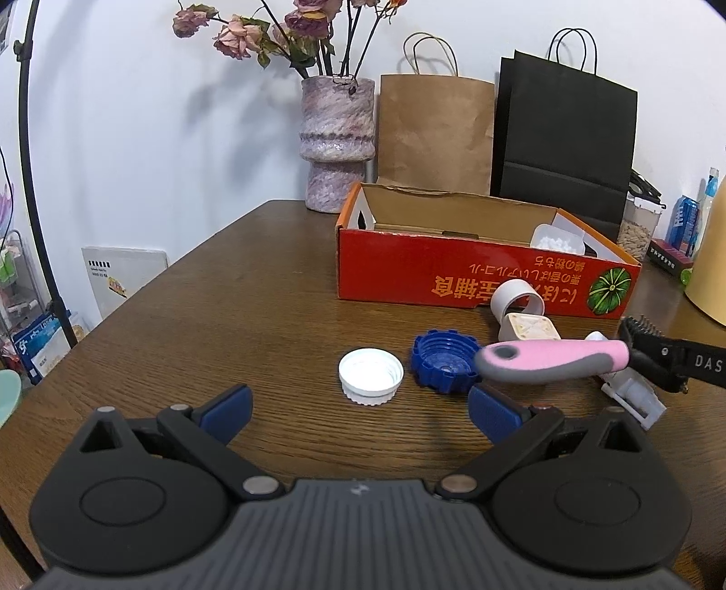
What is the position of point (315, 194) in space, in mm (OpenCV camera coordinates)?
(-82, -192, 574)

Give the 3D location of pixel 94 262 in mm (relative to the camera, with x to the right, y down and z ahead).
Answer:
(-891, -137, 866)

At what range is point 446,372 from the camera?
0.206 m

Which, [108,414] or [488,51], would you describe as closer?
[108,414]

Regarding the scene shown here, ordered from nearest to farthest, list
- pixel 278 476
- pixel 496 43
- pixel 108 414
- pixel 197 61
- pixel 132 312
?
pixel 108 414 → pixel 278 476 → pixel 132 312 → pixel 496 43 → pixel 197 61

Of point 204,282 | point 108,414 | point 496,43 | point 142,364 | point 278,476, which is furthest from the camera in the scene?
point 496,43

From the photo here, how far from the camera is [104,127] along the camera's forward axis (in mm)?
648

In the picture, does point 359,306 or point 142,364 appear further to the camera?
point 359,306

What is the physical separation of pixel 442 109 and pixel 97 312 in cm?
128.7

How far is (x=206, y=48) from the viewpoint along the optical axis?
538mm

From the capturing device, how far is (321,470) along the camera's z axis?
167mm

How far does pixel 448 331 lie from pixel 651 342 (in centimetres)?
15.9

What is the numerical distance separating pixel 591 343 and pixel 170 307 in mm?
355

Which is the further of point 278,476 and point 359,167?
point 359,167

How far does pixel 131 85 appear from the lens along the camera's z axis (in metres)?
0.586

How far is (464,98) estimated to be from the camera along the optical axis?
19.27 inches

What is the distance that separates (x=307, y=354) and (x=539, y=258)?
22.3 cm

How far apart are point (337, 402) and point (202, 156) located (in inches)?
27.83

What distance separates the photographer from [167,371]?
0.730 feet

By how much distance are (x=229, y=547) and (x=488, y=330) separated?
11.06 inches

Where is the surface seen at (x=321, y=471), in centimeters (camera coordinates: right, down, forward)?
(-2.2, 9.1, 16.6)

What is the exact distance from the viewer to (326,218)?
558 millimetres

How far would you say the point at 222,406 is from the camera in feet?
0.364
